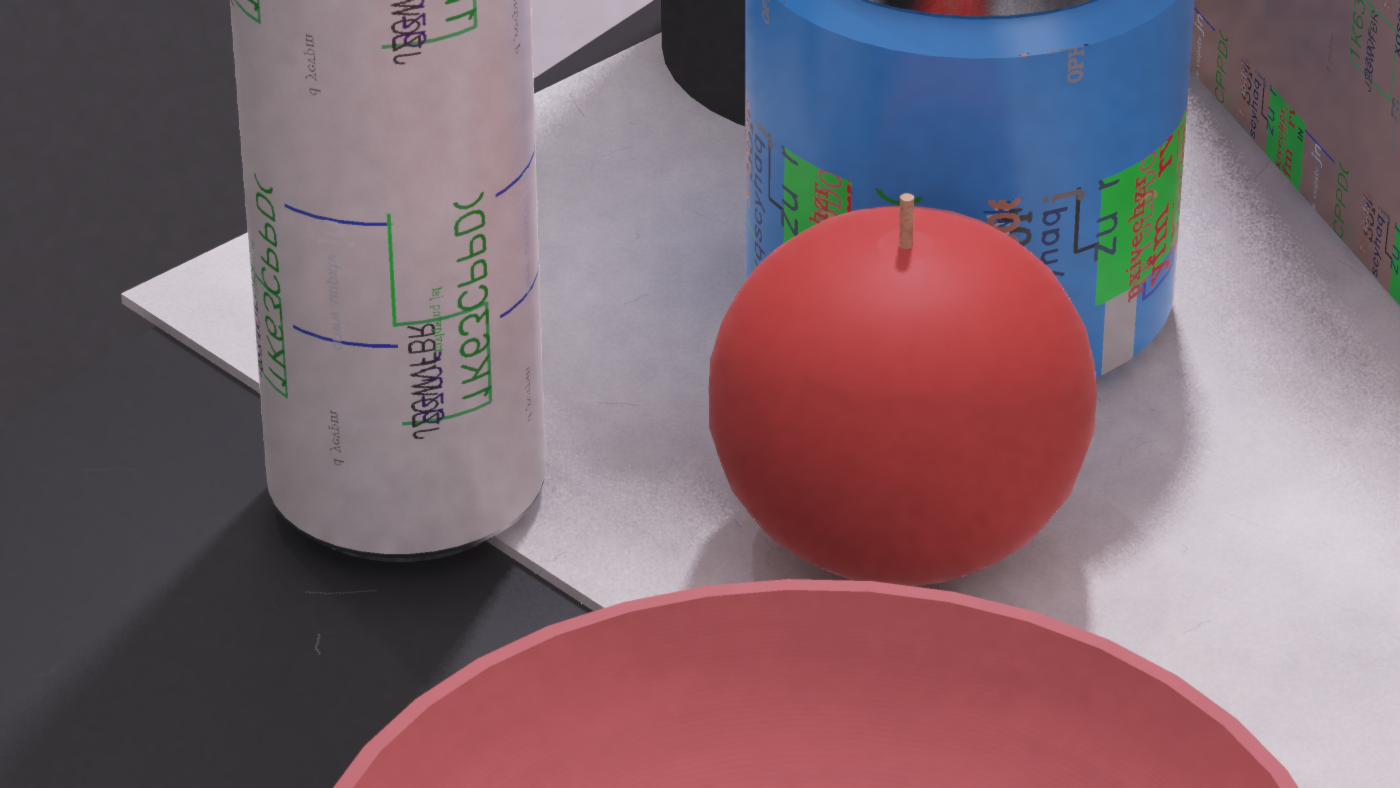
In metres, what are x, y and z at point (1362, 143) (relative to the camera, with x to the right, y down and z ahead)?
(0.135, -0.051, 0.878)

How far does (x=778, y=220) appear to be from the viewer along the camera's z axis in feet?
2.762

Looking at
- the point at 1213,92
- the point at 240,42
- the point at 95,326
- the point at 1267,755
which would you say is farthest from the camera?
the point at 95,326

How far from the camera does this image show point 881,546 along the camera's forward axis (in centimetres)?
77.3

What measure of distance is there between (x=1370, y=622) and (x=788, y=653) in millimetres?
119

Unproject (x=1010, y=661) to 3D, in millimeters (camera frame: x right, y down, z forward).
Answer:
(53, 46, 737)

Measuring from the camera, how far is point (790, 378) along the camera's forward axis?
767mm

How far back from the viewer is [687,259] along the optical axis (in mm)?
894

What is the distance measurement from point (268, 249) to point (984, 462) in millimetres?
134

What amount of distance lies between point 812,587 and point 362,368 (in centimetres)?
9.6

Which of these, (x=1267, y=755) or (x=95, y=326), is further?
(x=95, y=326)

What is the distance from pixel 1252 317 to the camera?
2.871 ft

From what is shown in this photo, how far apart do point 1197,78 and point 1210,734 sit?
27.1 centimetres

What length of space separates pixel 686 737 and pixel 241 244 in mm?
206

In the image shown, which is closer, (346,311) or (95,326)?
(346,311)

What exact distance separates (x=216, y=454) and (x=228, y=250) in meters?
0.069

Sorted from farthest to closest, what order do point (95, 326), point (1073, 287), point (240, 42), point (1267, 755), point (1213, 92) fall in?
point (95, 326) → point (1213, 92) → point (1073, 287) → point (240, 42) → point (1267, 755)

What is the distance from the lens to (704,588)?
743mm

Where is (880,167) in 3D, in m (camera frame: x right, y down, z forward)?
(0.034, -0.043, 0.815)

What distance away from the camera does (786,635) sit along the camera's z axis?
744 millimetres

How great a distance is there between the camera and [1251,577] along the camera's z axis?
2.639 ft

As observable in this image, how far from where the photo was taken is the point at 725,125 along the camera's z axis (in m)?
0.937
